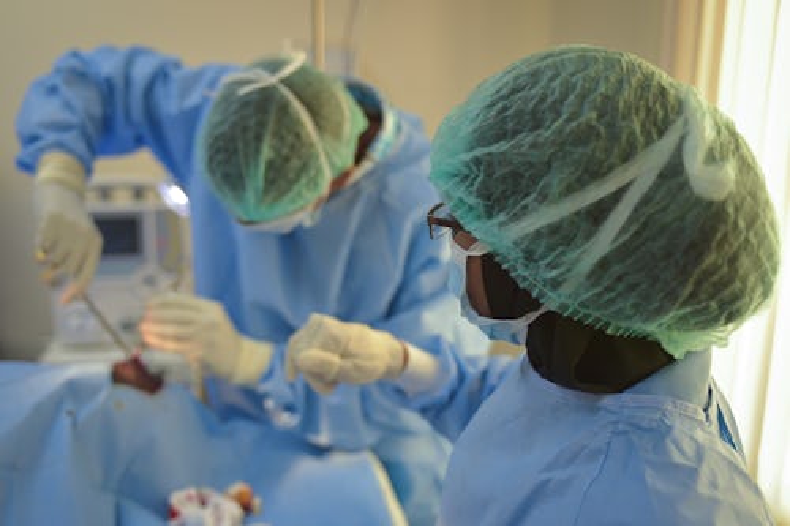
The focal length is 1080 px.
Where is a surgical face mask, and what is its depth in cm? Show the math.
Pixel: (468, 310)
Endpoints: (451, 240), (522, 345)
Size in the image = √((522 − 451)² + (345 − 240)²) = 127 px
Actual size ≈ 11.9 cm
Depth = focal length × actual size ÷ size in the image = 1080 × 11.9 ÷ 127 = 101.2 cm
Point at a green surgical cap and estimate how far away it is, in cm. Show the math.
Pixel: (613, 195)
Endpoints: (465, 103), (768, 296)
Size in the image = √((768 − 465)² + (296 − 103)²) = 359 px
Actual size ≈ 30.5 cm
Depth = focal length × actual size ÷ size in the image = 1080 × 30.5 ÷ 359 = 91.8 cm
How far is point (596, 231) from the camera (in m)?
0.91
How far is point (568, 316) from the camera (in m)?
0.96
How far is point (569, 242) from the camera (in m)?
0.92
